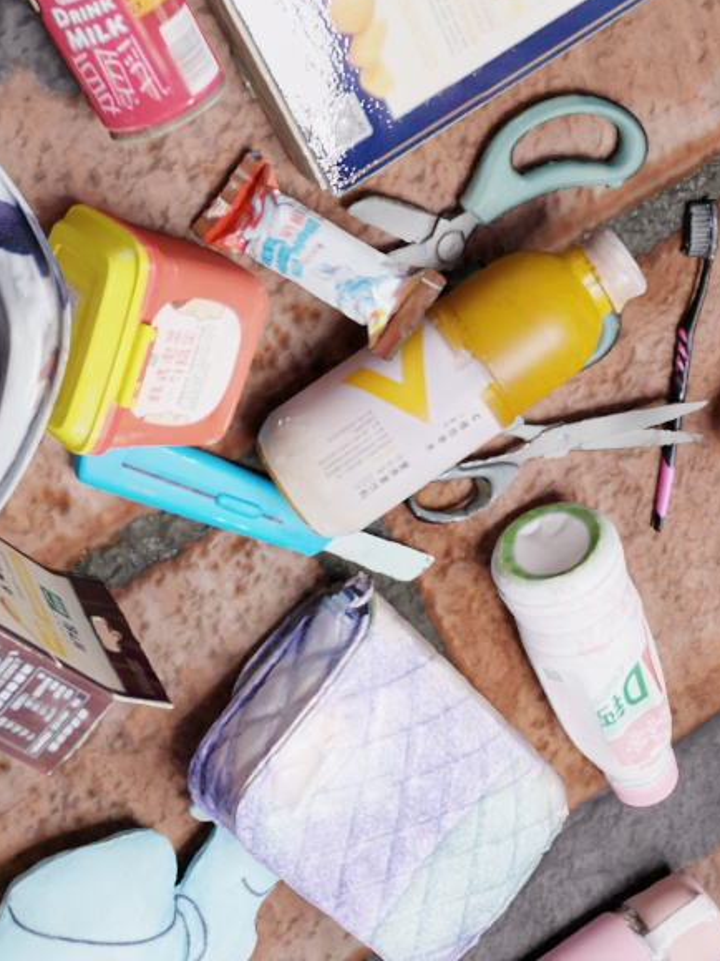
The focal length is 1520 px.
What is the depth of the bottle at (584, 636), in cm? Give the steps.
Edge pixels: (538, 506), (641, 806)
True size ~ 17.1 cm
Size in pixels = sqrt((641 - 538)**2 + (806 - 506)**2) = 317 px
Distance from the camera = focal length * true size / size in pixels = 1520 * 17.1 / 317 = 82.0 cm
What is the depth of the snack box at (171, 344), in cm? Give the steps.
Edge pixels: (87, 205), (87, 454)
True size ~ 10.3 cm
Size in pixels = 454 - 205 = 249 px
Distance from the camera = focal length * true size / size in pixels = 1520 * 10.3 / 249 = 62.9 cm
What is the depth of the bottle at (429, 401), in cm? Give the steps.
Edge pixels: (282, 491), (630, 251)
True size ~ 19.3 cm
Size in pixels = sqrt((630 - 282)**2 + (491 - 251)**2) = 423 px
Distance from the camera = focal length * true size / size in pixels = 1520 * 19.3 / 423 = 69.4 cm
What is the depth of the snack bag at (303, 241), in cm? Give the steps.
Edge pixels: (219, 190), (420, 323)
True size ~ 10.5 cm
Size in pixels = sqrt((420 - 219)**2 + (323 - 190)**2) = 241 px
Distance from the camera = focal length * true size / size in pixels = 1520 * 10.5 / 241 = 66.2 cm
